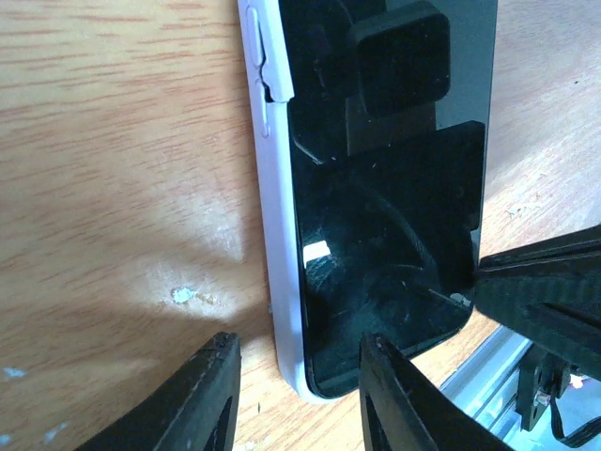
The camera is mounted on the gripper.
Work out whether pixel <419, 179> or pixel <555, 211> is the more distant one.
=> Pixel <555, 211>
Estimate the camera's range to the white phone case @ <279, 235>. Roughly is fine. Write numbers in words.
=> Four inches
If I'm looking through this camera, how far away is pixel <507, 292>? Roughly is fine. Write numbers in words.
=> Four inches
